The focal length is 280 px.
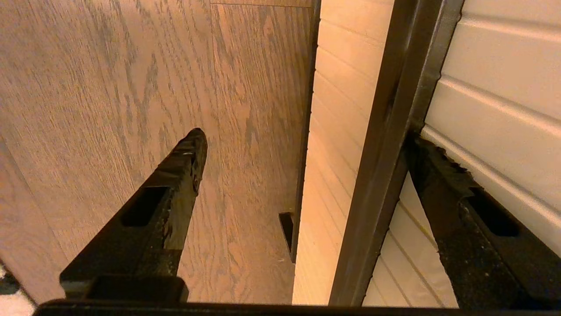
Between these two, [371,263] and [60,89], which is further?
[60,89]

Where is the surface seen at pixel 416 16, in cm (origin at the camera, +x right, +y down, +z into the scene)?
(5.9, -6.3, 12.3)

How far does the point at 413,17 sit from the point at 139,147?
16.05 inches

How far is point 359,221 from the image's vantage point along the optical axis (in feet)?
0.599

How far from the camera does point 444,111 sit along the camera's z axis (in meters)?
0.128

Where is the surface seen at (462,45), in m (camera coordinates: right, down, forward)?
(0.075, -0.047, 0.116)

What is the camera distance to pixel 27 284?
1.595 feet

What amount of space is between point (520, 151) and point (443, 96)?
4.2cm

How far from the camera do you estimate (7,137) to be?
361 millimetres

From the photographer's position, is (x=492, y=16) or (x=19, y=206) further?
(x=19, y=206)

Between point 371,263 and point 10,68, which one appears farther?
point 10,68

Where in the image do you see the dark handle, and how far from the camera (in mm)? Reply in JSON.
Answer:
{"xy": [385, 132], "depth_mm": 152}

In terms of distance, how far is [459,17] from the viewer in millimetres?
117

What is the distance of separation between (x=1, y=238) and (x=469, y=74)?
0.618 meters

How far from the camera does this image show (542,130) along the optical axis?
0.298 ft

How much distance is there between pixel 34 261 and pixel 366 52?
0.597 m

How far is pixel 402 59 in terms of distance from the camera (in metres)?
0.134

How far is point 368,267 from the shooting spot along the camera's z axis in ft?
0.639
